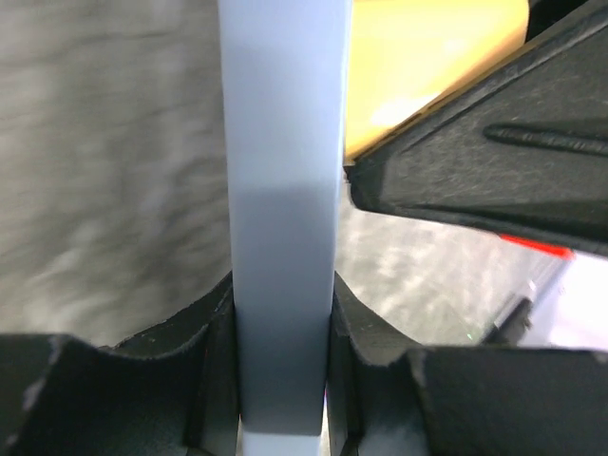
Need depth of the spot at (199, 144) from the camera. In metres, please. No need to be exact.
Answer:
0.13 metres
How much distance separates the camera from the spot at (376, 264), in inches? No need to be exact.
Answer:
9 inches
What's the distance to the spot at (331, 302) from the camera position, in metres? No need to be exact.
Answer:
0.10 metres
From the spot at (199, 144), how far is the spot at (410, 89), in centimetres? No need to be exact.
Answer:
8 centimetres
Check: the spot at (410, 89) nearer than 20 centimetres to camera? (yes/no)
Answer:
Yes
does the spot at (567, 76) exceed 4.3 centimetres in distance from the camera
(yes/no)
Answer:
Yes
